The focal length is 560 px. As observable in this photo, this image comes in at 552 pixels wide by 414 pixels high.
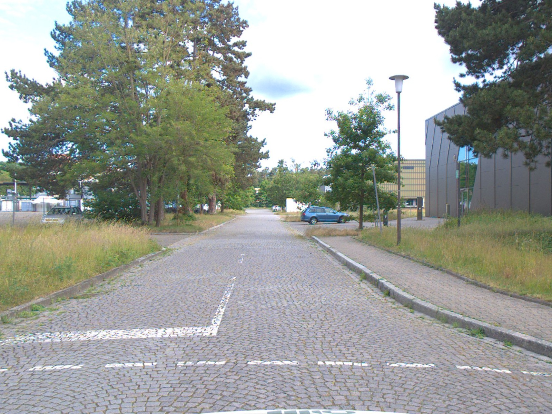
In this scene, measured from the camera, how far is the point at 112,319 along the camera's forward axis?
7.87 meters

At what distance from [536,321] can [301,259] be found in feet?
32.5

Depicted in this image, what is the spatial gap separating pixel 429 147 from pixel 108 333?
5468cm

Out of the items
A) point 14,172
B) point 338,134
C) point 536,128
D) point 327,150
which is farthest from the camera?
point 14,172

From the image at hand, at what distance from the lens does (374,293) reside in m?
10.7

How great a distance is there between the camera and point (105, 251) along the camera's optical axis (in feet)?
47.5

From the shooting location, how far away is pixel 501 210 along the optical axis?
112ft

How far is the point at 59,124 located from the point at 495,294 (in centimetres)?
3165

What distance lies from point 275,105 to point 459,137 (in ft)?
87.6

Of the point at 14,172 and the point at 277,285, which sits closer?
the point at 277,285

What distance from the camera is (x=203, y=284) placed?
1115 centimetres

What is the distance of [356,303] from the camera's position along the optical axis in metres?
9.40

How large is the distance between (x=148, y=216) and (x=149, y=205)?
1.62 m

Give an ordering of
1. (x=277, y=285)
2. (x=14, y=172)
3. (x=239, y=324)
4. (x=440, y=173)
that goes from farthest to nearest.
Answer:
(x=440, y=173) > (x=14, y=172) > (x=277, y=285) > (x=239, y=324)

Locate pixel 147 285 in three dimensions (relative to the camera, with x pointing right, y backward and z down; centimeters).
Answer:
(-258, -1125, 151)

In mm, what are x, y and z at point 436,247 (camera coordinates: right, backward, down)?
(4665, -16093, 1121)

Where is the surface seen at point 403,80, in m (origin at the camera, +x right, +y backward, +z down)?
(4.17, -18.20, -3.94)

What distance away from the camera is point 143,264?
1617cm

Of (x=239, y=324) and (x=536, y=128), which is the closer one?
(x=239, y=324)

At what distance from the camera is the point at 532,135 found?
18079 mm

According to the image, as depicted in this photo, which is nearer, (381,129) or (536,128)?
(536,128)

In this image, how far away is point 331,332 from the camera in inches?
276

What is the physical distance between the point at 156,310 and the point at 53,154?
33001 mm
